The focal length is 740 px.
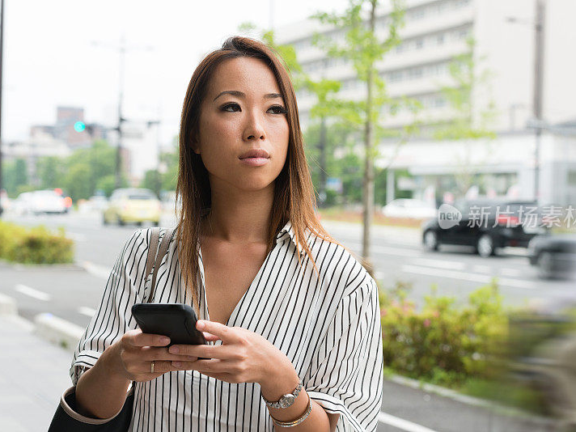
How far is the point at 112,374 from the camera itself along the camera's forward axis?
130 centimetres

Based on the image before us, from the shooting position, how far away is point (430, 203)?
3667 centimetres

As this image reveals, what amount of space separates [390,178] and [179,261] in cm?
4134

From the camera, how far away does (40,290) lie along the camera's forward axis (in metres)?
11.5

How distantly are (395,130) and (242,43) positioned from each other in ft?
34.3

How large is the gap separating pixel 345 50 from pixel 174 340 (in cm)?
668

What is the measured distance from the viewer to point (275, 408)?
4.09ft

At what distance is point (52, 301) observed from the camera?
10.3 m

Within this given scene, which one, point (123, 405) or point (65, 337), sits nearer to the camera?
point (123, 405)

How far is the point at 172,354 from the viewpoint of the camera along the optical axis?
1156mm

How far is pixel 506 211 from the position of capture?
281cm

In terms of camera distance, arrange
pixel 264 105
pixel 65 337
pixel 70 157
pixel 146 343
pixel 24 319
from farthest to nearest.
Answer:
1. pixel 70 157
2. pixel 24 319
3. pixel 65 337
4. pixel 264 105
5. pixel 146 343

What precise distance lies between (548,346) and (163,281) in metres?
1.10

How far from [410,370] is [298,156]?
474 centimetres

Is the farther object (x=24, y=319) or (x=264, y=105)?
(x=24, y=319)

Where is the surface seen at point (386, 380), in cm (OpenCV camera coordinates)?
(77, 129, 580)

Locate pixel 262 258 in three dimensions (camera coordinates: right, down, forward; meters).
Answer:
(-0.05, 0.08, 1.42)

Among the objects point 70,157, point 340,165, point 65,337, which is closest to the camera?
point 65,337

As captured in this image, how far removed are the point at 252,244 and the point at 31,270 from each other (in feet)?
44.2

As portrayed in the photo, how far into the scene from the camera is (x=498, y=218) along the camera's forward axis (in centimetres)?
287

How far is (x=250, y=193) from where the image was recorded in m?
1.43

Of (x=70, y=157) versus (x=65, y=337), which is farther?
(x=70, y=157)

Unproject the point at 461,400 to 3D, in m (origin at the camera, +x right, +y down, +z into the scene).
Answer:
(1.23, 1.30, 5.24)
